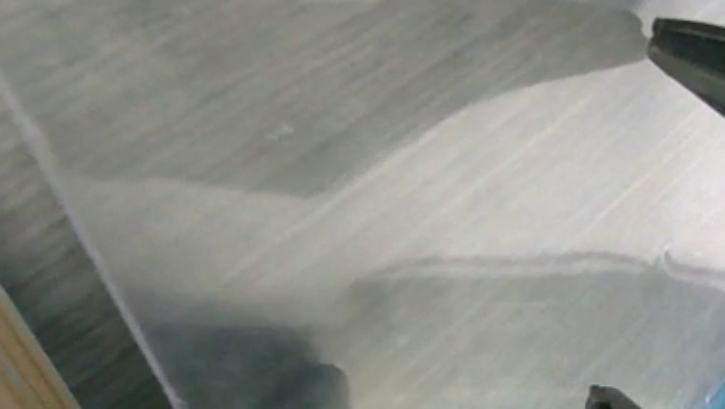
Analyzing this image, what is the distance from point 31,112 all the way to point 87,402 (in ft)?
0.137

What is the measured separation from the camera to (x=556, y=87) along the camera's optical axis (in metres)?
0.164

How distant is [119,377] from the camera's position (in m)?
0.119

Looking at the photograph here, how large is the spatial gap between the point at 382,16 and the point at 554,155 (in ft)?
0.200

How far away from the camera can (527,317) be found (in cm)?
18.9

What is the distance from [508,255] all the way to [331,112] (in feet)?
0.208

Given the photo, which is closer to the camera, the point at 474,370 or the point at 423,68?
the point at 423,68

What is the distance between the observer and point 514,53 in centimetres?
15.1

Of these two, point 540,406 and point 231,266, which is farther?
point 540,406

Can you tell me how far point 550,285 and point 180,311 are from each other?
0.326ft

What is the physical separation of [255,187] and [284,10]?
25 mm

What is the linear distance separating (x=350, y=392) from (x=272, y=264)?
0.037 m

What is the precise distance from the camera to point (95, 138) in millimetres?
104

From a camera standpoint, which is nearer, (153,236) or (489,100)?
(153,236)

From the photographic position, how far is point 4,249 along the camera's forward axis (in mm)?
102

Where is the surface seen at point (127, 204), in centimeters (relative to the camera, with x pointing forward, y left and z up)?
(11.0, 3.0, 0.0)

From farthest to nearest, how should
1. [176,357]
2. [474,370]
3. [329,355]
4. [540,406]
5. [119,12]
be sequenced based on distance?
1. [540,406]
2. [474,370]
3. [329,355]
4. [176,357]
5. [119,12]

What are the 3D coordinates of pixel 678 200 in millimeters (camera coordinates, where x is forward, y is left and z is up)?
(221, -89, 1)

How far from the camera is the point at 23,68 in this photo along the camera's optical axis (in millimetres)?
96

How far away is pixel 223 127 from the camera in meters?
0.116

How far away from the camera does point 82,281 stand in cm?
11.0

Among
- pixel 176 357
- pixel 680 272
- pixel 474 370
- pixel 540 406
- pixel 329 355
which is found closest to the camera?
pixel 176 357

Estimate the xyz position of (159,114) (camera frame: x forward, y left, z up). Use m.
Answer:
(0.109, 0.025, 0.011)
